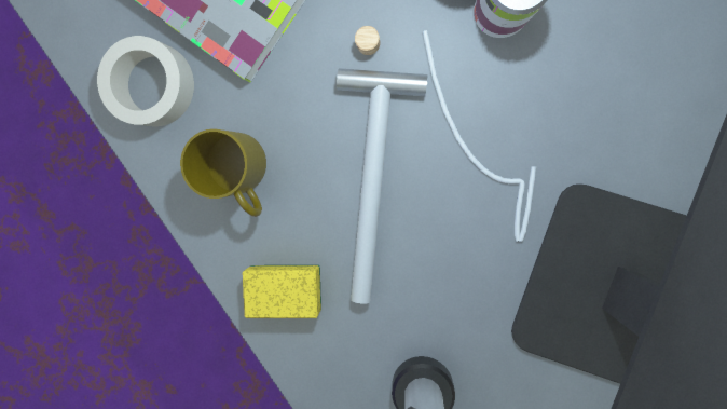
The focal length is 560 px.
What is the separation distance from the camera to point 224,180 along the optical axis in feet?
2.414

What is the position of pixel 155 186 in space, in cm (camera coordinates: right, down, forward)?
(-28.4, -2.5, 74.7)

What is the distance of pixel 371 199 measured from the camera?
70.3 centimetres

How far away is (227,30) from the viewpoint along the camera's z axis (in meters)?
0.691

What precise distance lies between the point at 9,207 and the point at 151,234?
0.411 m

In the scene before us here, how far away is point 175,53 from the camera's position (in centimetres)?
70.1

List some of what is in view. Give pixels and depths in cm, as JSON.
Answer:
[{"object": "hammer", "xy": [373, 160], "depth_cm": 69.8}, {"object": "mug", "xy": [224, 166], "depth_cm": 73.4}]

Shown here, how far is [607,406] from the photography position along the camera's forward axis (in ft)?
2.392

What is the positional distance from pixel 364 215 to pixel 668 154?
370 millimetres

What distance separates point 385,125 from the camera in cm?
69.9

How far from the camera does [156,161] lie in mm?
744

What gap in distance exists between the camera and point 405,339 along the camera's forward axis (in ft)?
2.430

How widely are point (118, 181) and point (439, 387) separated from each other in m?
1.068

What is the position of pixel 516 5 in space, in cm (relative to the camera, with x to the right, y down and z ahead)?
(15.3, -20.1, 57.9)

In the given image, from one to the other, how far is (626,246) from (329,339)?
1.267 feet
